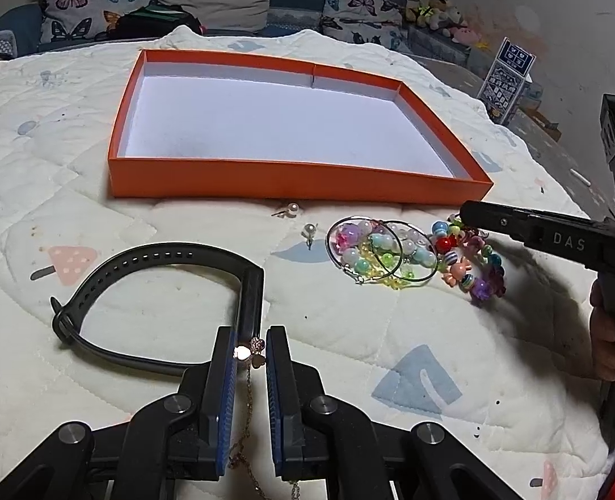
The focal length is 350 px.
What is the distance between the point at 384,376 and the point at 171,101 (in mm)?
273

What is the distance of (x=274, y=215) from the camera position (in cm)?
21.6

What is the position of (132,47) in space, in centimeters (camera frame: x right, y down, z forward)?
(-21.3, -26.1, 34.8)

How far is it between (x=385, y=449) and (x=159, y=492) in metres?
0.05

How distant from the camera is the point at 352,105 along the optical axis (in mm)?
354

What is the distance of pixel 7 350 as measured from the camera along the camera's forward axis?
113mm

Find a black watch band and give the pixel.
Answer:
(162, 259)

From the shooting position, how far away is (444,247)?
0.739ft

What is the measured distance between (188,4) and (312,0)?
780 millimetres

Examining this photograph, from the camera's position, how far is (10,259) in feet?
0.46

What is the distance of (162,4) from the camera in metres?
1.33

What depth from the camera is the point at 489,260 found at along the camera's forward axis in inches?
9.30

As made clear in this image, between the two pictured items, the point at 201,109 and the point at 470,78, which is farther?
the point at 470,78

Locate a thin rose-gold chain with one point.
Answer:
[247,423]

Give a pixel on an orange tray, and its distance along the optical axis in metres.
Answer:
[299, 185], 0.220 metres

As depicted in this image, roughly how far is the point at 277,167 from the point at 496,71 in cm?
47.3

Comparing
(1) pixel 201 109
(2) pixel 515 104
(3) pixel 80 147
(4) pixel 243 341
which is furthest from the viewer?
(2) pixel 515 104

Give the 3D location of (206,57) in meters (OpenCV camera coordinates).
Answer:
(-0.096, -0.195, 0.303)

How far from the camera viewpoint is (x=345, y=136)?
303 mm

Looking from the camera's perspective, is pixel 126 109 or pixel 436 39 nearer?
pixel 126 109
